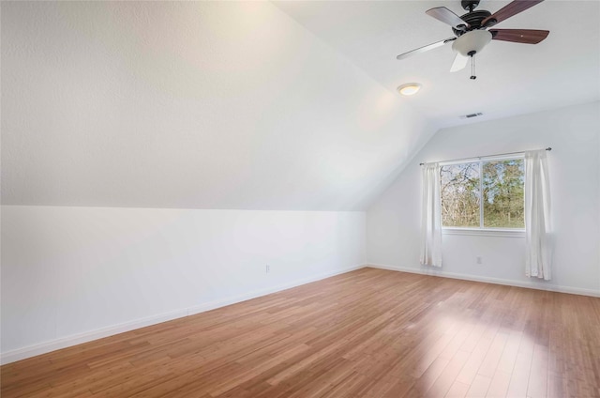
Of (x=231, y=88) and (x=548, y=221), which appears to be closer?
(x=231, y=88)

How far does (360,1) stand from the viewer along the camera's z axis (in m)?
2.21

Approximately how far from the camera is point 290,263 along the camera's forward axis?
183 inches

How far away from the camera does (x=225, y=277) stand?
3746mm

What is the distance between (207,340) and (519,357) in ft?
8.76

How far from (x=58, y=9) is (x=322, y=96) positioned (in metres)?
2.24

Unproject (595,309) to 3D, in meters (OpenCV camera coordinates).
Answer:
(3.60, 1.34, 3.56)

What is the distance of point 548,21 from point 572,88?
6.29 ft

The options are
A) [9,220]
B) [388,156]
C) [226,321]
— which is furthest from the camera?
[388,156]

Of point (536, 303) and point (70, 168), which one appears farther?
point (536, 303)

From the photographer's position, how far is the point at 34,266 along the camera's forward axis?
2396mm

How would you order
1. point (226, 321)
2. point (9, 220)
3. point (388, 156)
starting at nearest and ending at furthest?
point (9, 220)
point (226, 321)
point (388, 156)

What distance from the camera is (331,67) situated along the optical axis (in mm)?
2961

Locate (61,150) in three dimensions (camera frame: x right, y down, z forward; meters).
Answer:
(-1.82, -0.37, 2.22)

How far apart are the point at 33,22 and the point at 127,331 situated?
2.61 m

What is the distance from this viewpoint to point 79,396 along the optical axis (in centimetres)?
188

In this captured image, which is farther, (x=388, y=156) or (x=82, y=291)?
(x=388, y=156)

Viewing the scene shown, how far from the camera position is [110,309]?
110 inches

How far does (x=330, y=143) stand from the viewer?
154 inches

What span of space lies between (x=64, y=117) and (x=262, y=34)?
5.18ft

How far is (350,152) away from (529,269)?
327 cm

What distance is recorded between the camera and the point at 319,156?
157 inches

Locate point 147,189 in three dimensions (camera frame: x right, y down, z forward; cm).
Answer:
(-151, -10, 289)
